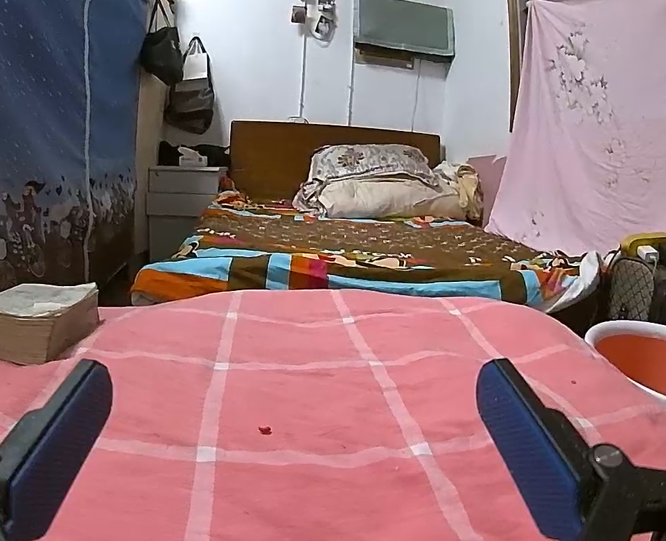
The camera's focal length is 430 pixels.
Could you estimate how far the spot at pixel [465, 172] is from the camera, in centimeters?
242.7 centimeters
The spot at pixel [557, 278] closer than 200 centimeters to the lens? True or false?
true
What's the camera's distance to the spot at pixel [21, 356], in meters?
0.239 meters
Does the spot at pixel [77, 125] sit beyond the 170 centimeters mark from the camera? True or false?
false
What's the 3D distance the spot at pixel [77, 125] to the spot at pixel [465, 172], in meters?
2.076 meters
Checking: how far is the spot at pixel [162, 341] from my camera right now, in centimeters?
29.8 centimeters
